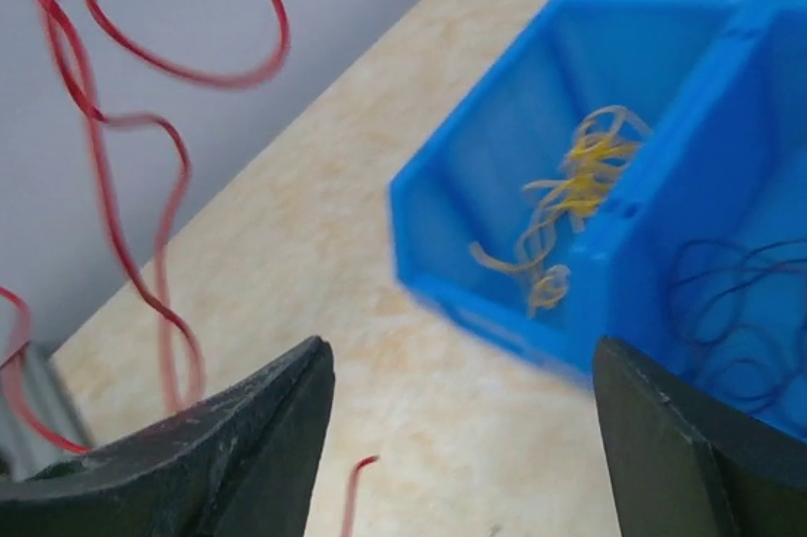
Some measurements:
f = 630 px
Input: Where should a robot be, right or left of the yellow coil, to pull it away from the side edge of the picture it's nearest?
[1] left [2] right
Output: [1] left
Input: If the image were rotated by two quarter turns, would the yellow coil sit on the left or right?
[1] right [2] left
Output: [2] left
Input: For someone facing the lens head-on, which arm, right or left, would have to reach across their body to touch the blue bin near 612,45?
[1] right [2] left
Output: [1] right
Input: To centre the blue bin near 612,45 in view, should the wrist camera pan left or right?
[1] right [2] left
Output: [1] right
